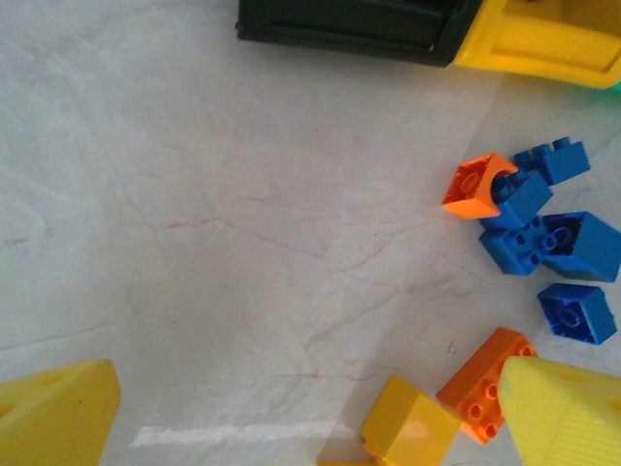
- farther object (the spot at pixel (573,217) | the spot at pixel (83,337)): the spot at pixel (573,217)
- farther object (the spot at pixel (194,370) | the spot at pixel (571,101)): the spot at pixel (571,101)
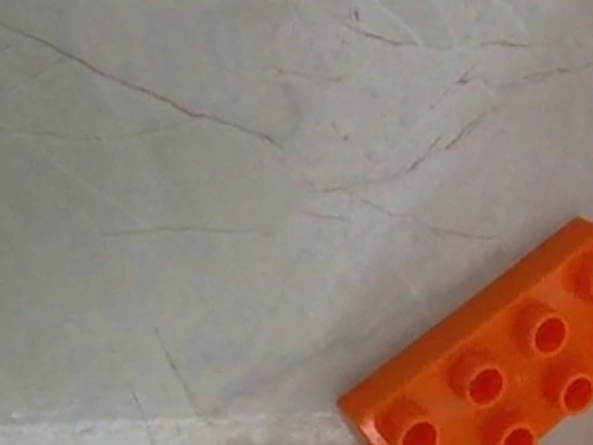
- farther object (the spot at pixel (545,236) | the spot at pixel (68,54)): the spot at pixel (545,236)
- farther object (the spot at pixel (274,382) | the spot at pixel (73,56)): the spot at pixel (274,382)
